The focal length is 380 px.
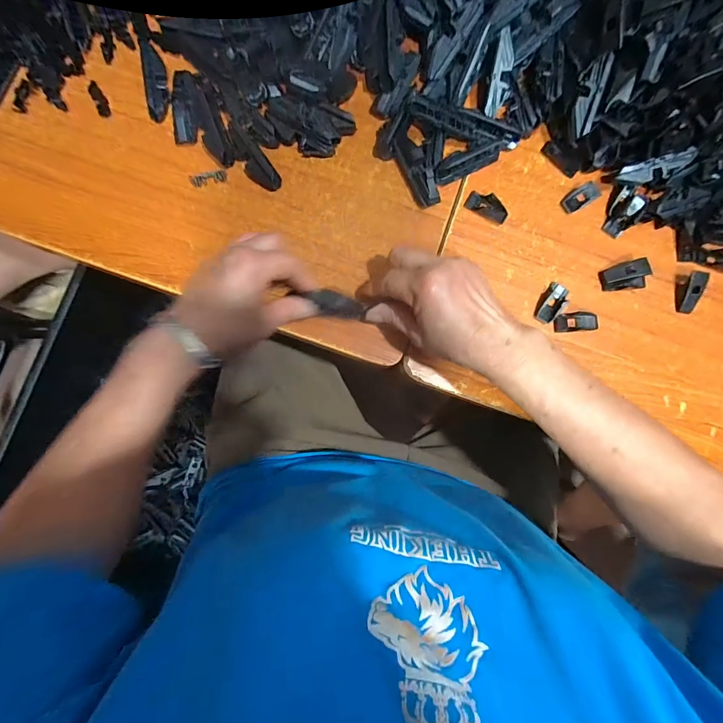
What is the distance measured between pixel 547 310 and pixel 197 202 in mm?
362

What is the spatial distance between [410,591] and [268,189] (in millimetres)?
362

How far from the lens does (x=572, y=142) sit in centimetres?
36.9

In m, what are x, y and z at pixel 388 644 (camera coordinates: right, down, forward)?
(0.013, 0.135, 0.180)

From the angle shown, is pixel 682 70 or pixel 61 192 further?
pixel 61 192

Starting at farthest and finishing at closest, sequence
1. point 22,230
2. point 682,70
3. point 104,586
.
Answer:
point 22,230
point 682,70
point 104,586

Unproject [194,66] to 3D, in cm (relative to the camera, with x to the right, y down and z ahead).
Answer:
(-17.0, -30.0, 38.4)

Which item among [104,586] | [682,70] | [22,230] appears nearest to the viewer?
[104,586]

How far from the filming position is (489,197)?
1.239 feet

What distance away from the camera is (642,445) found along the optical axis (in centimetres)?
26.3

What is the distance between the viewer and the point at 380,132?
383 millimetres

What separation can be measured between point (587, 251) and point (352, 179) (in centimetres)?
25.0

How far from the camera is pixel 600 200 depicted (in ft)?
1.265

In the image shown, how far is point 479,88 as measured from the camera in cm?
39.5

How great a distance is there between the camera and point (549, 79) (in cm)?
36.1

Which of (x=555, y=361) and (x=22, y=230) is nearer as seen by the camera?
(x=555, y=361)

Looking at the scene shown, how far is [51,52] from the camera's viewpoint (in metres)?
0.378

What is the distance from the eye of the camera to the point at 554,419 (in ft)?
0.914

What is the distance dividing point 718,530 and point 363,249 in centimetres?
34.3

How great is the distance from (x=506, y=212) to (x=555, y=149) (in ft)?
0.281

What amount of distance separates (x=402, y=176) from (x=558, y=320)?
212 mm

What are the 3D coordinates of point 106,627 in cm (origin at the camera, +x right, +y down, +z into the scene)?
(-18.2, 19.1, 27.0)

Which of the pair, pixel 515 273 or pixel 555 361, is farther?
pixel 515 273
